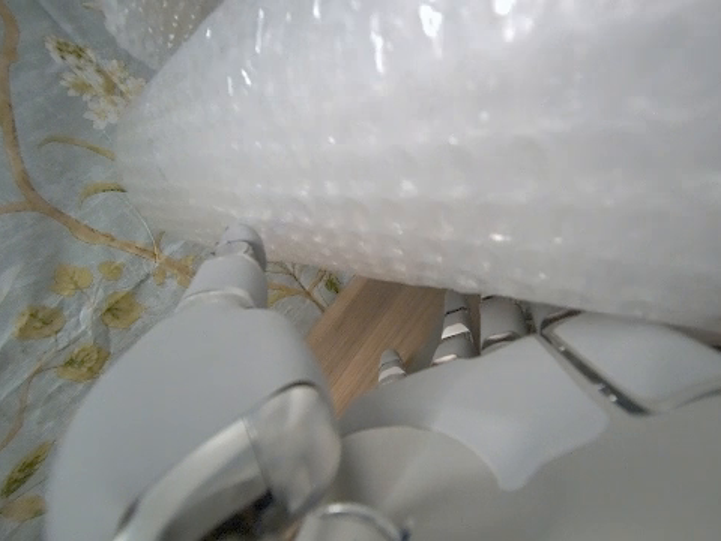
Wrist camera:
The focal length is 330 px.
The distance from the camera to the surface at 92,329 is 33.4 centimetres.
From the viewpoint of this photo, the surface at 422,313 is 26.2 centimetres away.
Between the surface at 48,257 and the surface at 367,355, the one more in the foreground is the surface at 367,355.
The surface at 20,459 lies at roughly 30.0 centimetres from the camera.
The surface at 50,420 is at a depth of 31.1 centimetres.
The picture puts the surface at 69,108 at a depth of 35.7 centimetres.
